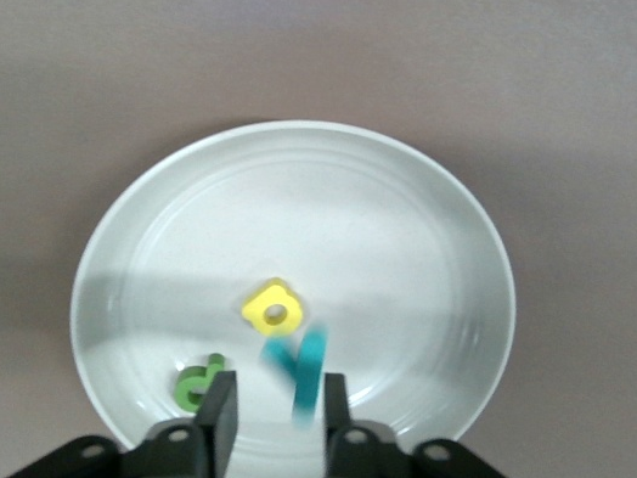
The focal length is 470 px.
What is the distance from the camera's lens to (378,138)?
0.18 meters

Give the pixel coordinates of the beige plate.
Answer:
(432, 241)

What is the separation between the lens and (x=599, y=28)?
0.20 meters

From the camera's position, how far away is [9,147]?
7.72 inches

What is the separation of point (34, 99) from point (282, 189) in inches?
4.28

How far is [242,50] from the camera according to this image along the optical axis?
0.19 m

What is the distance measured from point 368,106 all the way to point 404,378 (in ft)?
0.45

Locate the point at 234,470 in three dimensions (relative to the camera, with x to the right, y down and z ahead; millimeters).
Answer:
(-45, 122, 249)

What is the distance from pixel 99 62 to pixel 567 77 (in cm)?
20.0

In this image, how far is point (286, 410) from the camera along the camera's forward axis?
0.817ft

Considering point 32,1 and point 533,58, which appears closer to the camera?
point 32,1

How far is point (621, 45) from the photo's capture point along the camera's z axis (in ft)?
0.67

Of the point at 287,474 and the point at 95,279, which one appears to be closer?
the point at 95,279

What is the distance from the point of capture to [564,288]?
0.798 feet

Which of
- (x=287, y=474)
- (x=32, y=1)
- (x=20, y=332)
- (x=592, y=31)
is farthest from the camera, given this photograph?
(x=287, y=474)

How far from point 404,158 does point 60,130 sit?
0.475 ft

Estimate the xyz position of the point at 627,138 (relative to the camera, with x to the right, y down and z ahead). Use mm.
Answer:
(144, -47, 218)

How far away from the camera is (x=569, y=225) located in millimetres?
231
